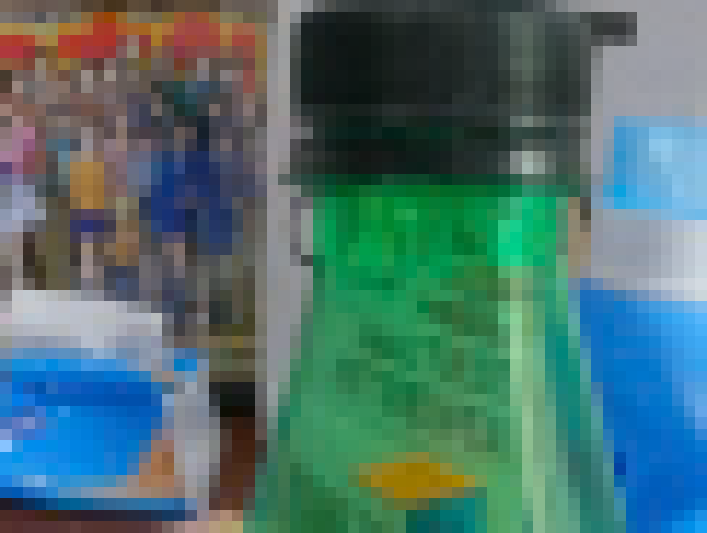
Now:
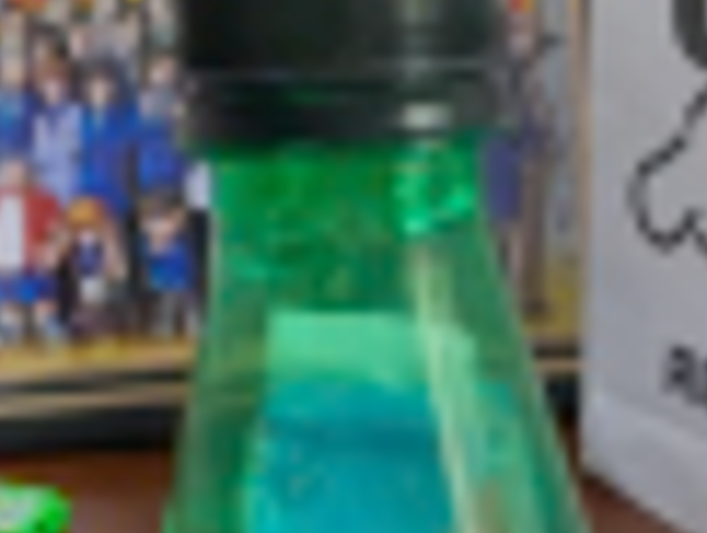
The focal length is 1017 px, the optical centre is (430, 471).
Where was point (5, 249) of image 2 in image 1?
out of view
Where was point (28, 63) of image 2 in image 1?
out of view
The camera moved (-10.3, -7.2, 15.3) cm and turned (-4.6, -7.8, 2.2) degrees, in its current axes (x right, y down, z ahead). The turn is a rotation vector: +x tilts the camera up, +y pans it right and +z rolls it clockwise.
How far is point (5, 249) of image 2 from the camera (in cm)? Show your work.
In image 1: out of view, so can't triangulate
Depth by eye ~ 54.8 cm
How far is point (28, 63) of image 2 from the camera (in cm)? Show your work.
In image 1: out of view, so can't triangulate
Depth by eye ~ 52.1 cm
